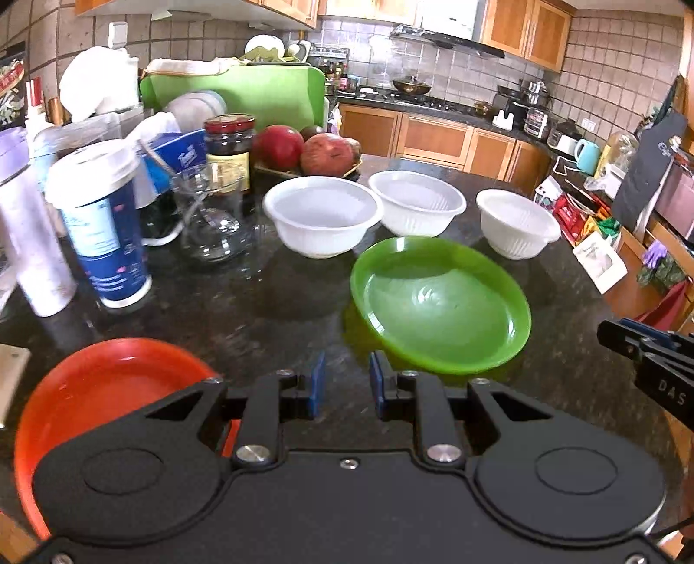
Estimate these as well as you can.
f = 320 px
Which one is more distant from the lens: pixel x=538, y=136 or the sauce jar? pixel x=538, y=136
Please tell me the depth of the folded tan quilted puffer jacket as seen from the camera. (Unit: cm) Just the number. Not in view.
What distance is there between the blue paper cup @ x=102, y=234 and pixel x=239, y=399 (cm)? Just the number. 22
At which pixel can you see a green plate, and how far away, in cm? x=443, y=304, 32 centimetres
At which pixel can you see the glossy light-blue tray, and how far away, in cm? No glossy light-blue tray in view.
